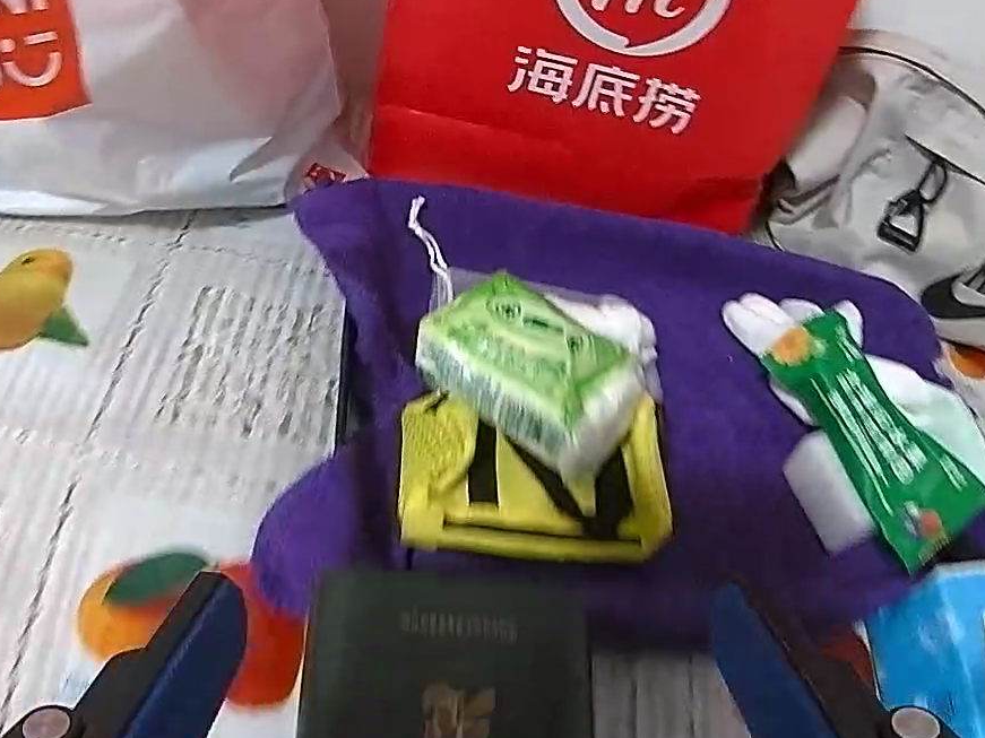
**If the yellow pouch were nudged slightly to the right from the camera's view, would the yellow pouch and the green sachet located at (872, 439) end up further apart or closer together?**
Closer together

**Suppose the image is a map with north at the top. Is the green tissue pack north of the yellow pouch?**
Yes

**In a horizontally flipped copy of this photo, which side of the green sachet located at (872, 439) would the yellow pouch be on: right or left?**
Right

